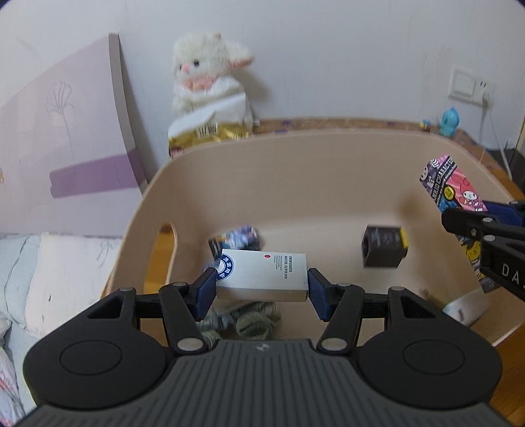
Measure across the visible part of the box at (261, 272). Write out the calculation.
True size: about 3.2 cm
Endpoints: (260, 300), (263, 251)
Size in pixels = sqrt((263 - 260)^2 + (300 - 251)^2) = 49 px
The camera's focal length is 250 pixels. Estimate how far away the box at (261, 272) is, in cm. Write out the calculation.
Distance = focal length * true size / size in pixels = 250 * 3.2 / 49 = 16.3 cm
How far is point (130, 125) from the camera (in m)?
0.539
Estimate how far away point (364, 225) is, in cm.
27.1
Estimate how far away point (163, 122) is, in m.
0.538
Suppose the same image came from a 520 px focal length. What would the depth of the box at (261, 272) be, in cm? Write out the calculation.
Distance = focal length * true size / size in pixels = 520 * 3.2 / 49 = 34.0 cm
